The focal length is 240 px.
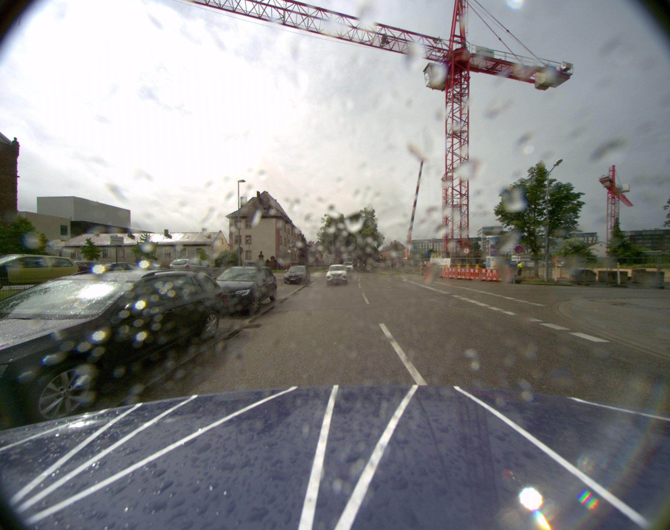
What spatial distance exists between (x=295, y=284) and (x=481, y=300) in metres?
13.6

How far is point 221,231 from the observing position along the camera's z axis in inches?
2133

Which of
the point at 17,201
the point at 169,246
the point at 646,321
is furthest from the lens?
the point at 169,246

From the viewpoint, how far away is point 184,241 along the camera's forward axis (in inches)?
2059

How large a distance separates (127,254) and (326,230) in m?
45.0

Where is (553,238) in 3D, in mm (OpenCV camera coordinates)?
(17678, -2388, 19149)

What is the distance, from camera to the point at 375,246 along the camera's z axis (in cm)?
6556

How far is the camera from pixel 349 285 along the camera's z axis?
1692 cm

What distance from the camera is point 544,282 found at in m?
17.9

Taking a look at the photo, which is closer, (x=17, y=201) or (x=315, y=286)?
(x=315, y=286)

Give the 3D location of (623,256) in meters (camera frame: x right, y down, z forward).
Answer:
(47.99, -1.89, 39.36)

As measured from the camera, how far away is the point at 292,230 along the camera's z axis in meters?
62.7

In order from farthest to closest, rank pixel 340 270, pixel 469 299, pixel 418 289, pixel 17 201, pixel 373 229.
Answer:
pixel 373 229
pixel 17 201
pixel 340 270
pixel 418 289
pixel 469 299

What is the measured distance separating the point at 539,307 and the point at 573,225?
1553 centimetres

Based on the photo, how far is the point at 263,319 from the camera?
299 inches

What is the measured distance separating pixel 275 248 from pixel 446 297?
146 feet

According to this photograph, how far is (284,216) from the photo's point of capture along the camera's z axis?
59.7 metres

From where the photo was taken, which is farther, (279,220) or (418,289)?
(279,220)

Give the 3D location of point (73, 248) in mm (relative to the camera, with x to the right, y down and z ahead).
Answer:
(-59589, -4429, 53258)

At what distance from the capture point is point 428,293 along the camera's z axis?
1183 cm

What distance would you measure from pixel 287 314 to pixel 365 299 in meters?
4.01

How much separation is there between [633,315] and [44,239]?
50.7 metres

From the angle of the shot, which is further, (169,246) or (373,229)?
(373,229)
